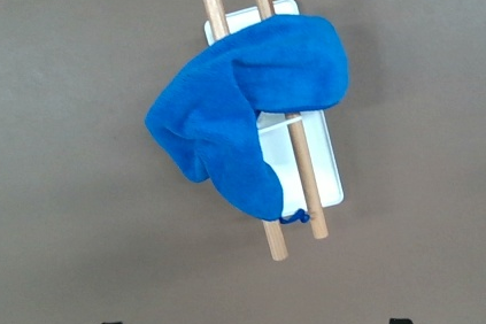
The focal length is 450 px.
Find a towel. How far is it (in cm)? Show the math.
Position in the image: (285, 63)
Opposite edges: (207, 177), (292, 15)
Size in pixels = sqrt((292 - 207)^2 + (177 - 15)^2) = 183 px
True size: about 16.0 cm
Depth = focal length * true size / size in pixels = 450 * 16.0 / 183 = 39.3 cm
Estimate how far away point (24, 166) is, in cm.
53.3
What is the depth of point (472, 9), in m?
0.488
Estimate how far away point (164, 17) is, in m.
0.499
